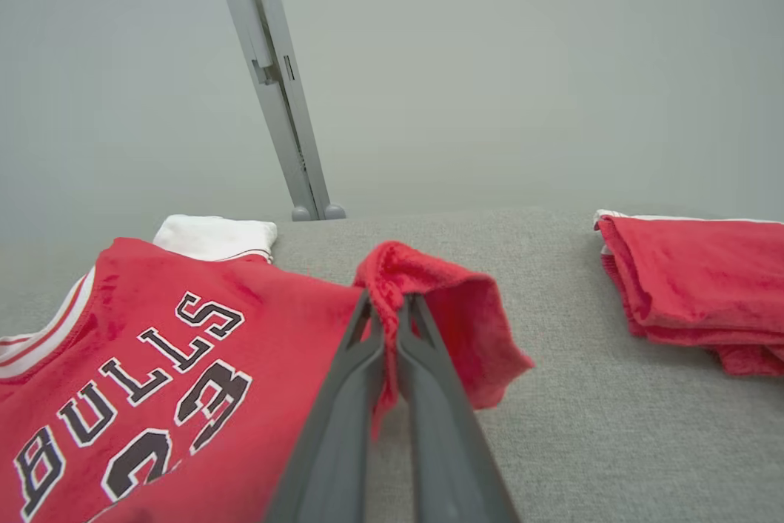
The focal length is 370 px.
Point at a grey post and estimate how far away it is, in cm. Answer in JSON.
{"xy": [283, 112], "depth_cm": 62.5}
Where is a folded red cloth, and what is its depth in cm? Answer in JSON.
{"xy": [719, 281], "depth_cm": 19.2}
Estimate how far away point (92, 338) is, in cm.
26.9
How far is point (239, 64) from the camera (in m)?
0.583
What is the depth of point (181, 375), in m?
0.238
